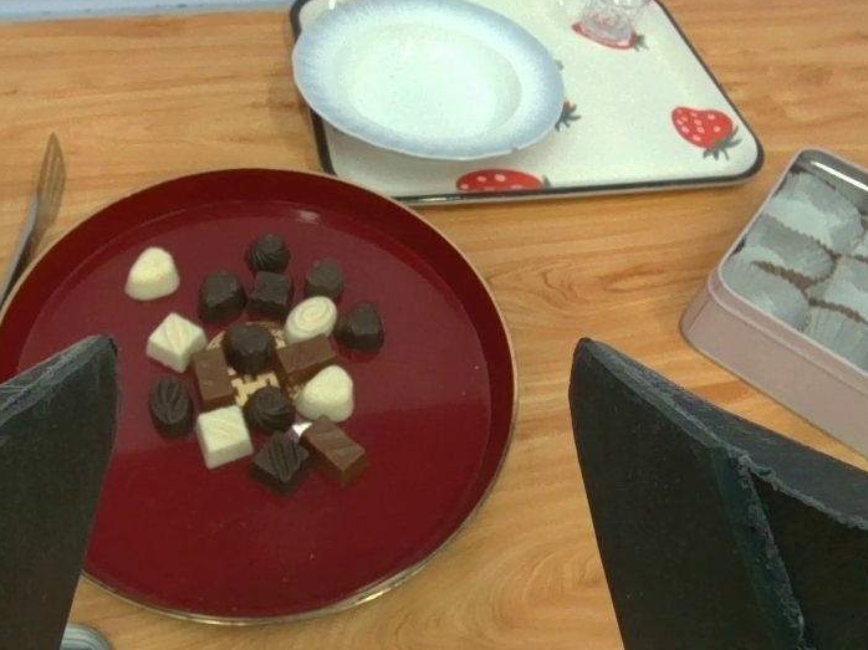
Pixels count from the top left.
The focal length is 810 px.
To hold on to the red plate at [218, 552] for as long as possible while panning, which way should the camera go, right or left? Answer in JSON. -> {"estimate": "left"}
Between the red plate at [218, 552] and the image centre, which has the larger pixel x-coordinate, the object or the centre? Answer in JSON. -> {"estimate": "the centre"}
